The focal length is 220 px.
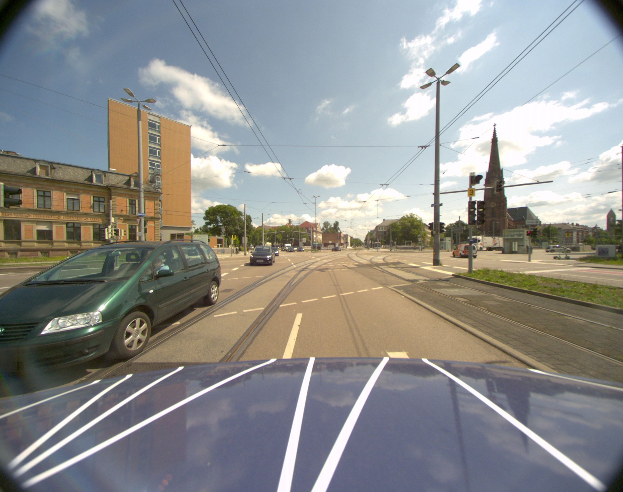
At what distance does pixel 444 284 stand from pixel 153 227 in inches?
1684

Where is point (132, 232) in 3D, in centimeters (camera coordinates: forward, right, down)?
(3520, -2902, -258)

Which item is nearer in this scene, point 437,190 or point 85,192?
point 437,190

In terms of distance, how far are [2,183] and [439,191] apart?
4912 centimetres

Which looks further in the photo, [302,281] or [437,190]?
[437,190]

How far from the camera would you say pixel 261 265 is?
1766 cm

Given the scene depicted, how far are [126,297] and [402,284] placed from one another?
30.0 feet

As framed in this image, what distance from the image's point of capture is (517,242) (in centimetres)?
3722

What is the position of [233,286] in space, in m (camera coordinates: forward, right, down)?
(9.38, -3.37, 1.64)

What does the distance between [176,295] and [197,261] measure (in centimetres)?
140

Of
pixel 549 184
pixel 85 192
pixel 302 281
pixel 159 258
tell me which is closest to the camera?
pixel 159 258

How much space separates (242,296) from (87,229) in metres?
39.6

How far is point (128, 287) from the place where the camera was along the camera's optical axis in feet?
11.1

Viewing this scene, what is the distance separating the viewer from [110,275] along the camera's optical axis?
15.1ft

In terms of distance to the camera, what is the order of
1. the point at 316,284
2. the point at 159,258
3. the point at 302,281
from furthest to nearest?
the point at 302,281
the point at 316,284
the point at 159,258

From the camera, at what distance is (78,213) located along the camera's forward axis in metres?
31.4

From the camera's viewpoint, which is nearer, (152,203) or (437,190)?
(437,190)

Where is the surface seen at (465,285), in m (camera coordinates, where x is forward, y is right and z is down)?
(9.11, 6.36, 1.56)

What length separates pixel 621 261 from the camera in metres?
19.0

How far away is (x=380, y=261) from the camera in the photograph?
25005 millimetres

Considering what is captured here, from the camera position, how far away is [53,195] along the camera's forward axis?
29929 mm

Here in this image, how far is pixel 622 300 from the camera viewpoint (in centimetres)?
604

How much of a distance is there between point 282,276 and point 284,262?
9.49 metres
